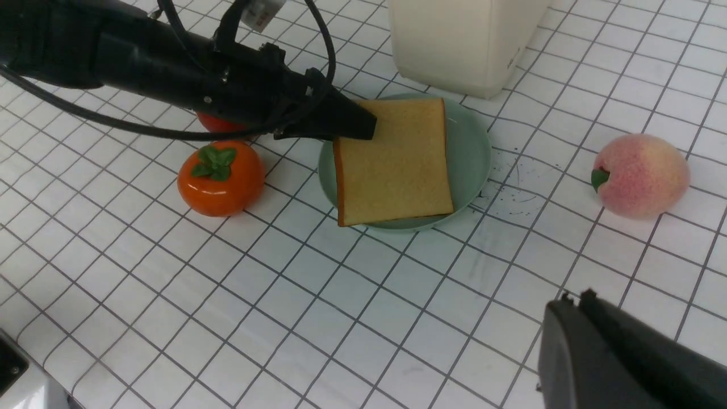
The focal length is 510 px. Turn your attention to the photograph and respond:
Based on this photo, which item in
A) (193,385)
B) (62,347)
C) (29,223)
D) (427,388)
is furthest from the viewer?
(29,223)

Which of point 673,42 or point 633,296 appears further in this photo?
point 673,42

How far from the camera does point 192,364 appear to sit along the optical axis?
483 mm

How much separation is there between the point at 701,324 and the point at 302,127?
0.371 meters

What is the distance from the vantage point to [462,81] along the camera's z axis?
57.3cm

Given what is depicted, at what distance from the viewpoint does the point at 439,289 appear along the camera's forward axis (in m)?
0.485

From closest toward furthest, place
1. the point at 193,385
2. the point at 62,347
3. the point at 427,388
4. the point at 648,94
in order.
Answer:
1. the point at 427,388
2. the point at 193,385
3. the point at 62,347
4. the point at 648,94

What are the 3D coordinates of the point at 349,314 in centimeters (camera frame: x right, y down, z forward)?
(-2.3, 9.5, 48.4)

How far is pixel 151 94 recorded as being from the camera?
0.391 meters

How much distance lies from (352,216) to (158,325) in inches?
8.70

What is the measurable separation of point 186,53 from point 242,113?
0.059 meters

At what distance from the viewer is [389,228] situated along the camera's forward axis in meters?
0.516

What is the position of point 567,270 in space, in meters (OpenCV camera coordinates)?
(0.177, 0.052, 0.475)

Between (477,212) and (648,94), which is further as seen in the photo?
(648,94)

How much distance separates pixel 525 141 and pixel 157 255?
41.9 centimetres

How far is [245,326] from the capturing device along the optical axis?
0.495 metres

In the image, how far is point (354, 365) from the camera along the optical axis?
45.7 cm

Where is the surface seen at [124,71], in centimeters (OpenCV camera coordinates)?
(-18.0, -10.2, 37.2)

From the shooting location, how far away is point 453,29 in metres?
0.522

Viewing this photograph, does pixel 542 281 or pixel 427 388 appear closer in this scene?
pixel 427 388

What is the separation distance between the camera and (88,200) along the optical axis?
62.2 centimetres

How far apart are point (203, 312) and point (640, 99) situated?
519mm
